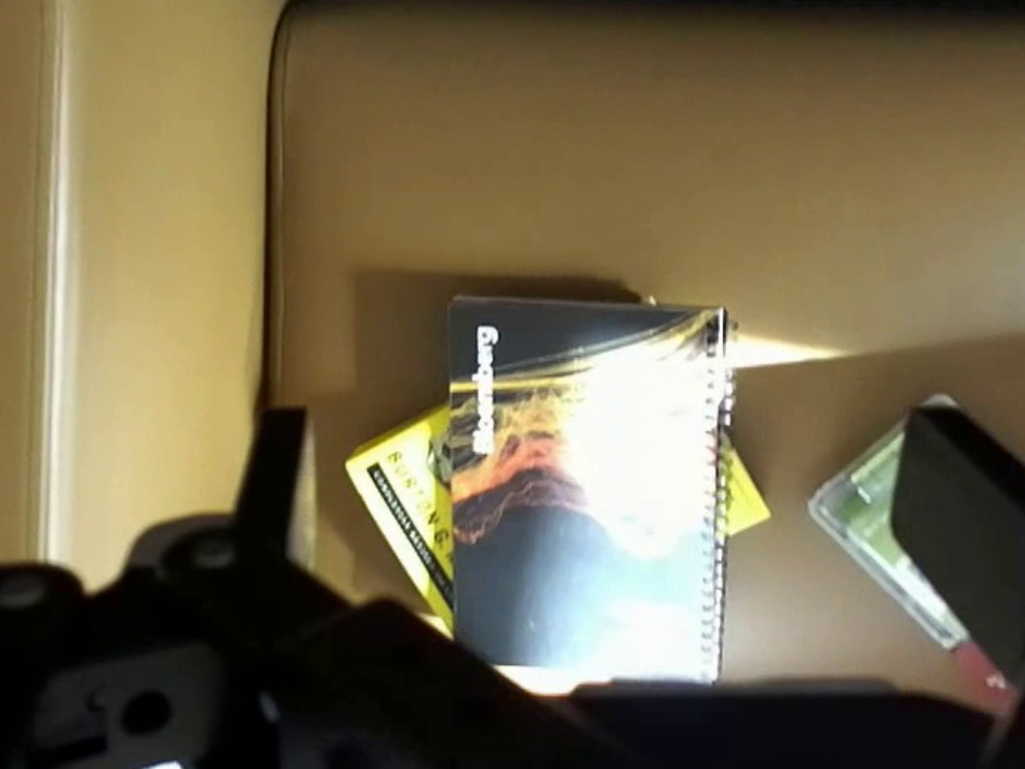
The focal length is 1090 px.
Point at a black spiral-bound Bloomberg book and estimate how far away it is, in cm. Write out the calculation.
Position in the image: (590, 384)
Opposite edges: (451, 487), (725, 491)
Size in the image = sqrt((725 - 451)^2 + (491 - 487)^2) = 274 px
True size: about 15.4 cm
Depth = focal length * true size / size in the image = 1090 * 15.4 / 274 = 61.3 cm
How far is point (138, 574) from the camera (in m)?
0.120
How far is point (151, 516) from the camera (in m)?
0.592
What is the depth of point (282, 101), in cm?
69.6
